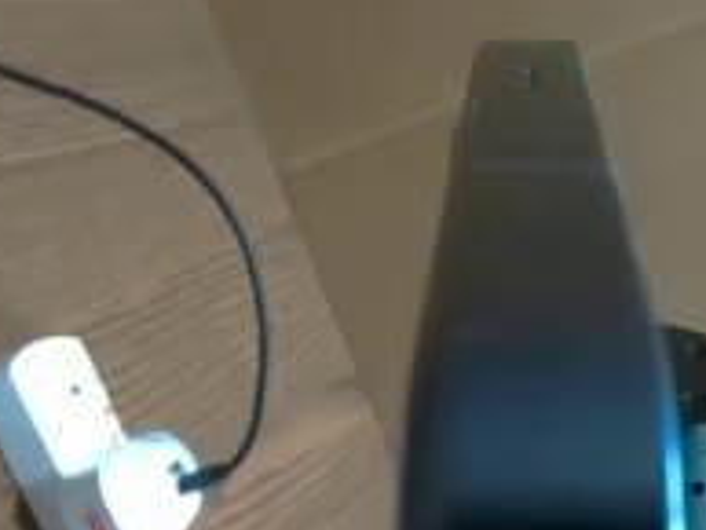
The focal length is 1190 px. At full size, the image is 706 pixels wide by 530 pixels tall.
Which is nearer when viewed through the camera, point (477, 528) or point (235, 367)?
point (477, 528)

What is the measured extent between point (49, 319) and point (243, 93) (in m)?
0.346

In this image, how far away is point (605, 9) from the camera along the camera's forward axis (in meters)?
0.819

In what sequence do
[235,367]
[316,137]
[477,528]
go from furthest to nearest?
[316,137]
[235,367]
[477,528]

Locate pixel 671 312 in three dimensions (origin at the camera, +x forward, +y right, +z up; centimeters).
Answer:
(84.8, 23.3, -3.4)

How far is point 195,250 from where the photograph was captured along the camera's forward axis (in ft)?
2.530

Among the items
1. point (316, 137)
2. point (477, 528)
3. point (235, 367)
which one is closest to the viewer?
point (477, 528)

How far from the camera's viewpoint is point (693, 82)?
810 mm

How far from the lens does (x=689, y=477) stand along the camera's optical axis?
0.226m

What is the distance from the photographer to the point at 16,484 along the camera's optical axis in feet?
1.800

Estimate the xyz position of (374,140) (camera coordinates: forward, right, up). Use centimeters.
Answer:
(89.5, 2.0, 8.9)

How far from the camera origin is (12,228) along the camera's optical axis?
0.614 metres

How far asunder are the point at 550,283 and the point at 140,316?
0.636 m

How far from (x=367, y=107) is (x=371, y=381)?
210mm

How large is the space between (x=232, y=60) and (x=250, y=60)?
1.3 cm

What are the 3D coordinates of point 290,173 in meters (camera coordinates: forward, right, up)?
(0.922, -0.043, 0.066)

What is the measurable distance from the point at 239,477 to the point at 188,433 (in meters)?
0.052

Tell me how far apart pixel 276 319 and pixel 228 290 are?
5.7 cm

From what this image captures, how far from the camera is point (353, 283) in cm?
92.5

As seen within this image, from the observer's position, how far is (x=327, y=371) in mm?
885

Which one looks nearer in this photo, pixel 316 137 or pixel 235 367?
pixel 235 367

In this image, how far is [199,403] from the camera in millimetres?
712
